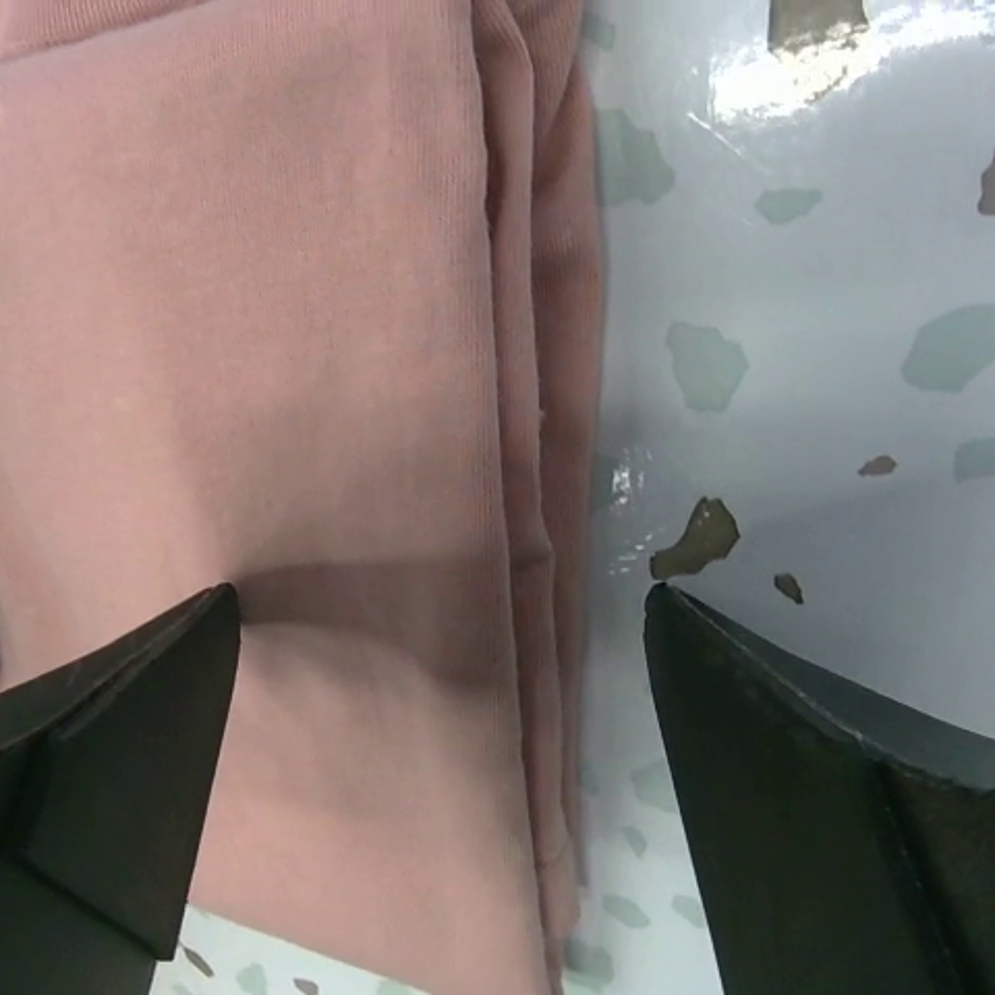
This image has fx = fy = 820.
What's the lateral misalignment of the pink cloth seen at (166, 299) relative to the jaws in metres? Roughly is fine.
=> 0.05 metres left.
Tool tip moves 0.013 metres along its heading. Still short of the pink cloth afterwards? True or false?
=> True.
